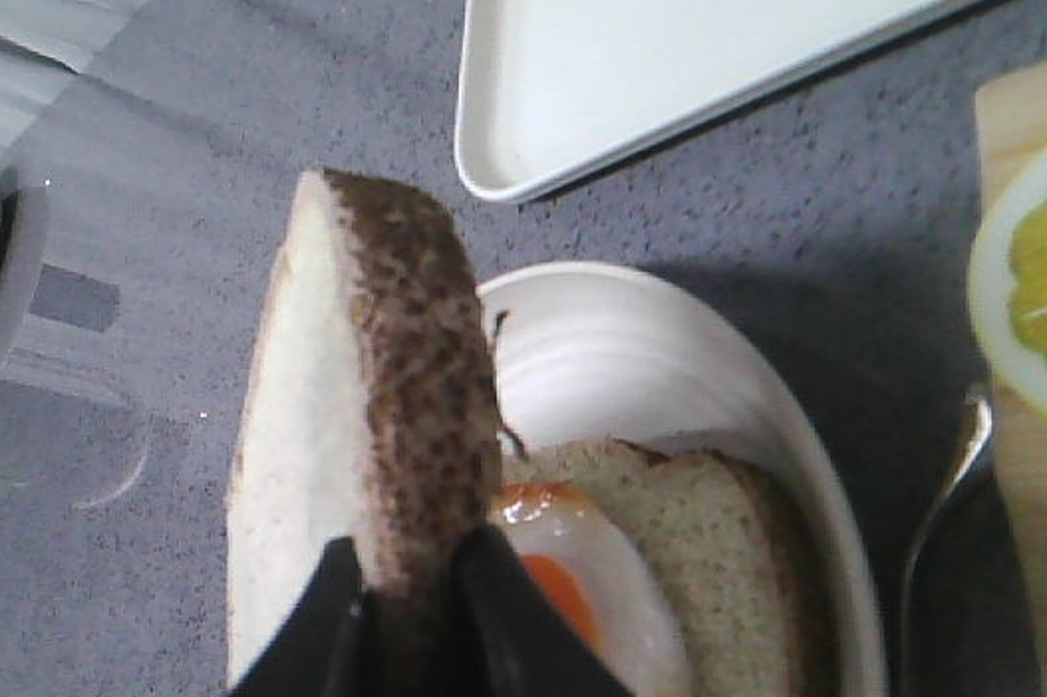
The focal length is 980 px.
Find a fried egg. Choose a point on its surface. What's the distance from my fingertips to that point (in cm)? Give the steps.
Where the fingertips would meet: at (430, 606), depth ≈ 11.7 cm
Fried egg: at (585, 564), depth ≈ 21.2 cm
Forward = object depth - fingertip depth = 21.2 - 11.7 = 9.5 cm
Right of the fingertips ≈ 3.6 cm
Down from the fingertips ≈ 1.7 cm
Straight-line distance = √(forward² + right² + down²) = √(9.5² + 3.6² + 1.7²) = 10.3 cm
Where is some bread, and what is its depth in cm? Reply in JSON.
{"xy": [718, 531], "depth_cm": 19.6}
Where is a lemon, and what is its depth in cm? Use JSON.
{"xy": [1010, 251], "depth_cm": 17.1}
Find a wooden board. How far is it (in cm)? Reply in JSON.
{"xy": [1010, 102], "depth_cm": 18.5}
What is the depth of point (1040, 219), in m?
0.168
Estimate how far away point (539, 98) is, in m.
0.313
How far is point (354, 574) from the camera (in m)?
0.100
